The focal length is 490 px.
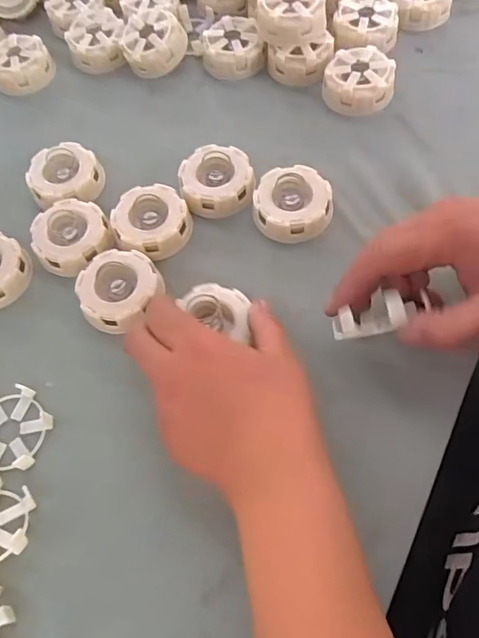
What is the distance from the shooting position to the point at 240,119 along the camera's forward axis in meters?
0.438

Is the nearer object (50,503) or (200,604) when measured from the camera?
(200,604)

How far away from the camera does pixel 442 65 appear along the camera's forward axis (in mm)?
456

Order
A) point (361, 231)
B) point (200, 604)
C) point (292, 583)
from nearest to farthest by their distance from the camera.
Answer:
point (292, 583)
point (200, 604)
point (361, 231)

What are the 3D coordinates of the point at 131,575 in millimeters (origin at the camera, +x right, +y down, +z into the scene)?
(-64, 152, 289)

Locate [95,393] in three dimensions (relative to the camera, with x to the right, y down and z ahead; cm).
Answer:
(-10.1, 5.2, 34.2)

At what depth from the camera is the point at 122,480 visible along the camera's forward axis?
0.316 meters

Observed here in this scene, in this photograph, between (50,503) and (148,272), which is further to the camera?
(148,272)

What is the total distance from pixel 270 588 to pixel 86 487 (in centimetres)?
13.7

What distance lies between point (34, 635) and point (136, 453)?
0.113 meters

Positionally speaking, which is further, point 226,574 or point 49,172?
point 49,172

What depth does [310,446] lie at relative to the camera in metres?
0.261

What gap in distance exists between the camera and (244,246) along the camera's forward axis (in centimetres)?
38.0

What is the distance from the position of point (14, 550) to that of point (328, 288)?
26.0cm

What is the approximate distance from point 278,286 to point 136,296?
104mm

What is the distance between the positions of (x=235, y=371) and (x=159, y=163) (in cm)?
24.7

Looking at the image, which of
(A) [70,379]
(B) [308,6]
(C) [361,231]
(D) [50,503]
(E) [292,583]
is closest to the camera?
(E) [292,583]

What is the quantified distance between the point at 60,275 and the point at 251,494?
232 mm

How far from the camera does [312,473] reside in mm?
258

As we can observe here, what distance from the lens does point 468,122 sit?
42.4 cm

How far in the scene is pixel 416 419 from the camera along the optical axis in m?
0.318

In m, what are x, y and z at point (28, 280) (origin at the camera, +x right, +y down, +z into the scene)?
(-0.162, -0.030, 0.377)

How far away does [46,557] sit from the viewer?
296 mm
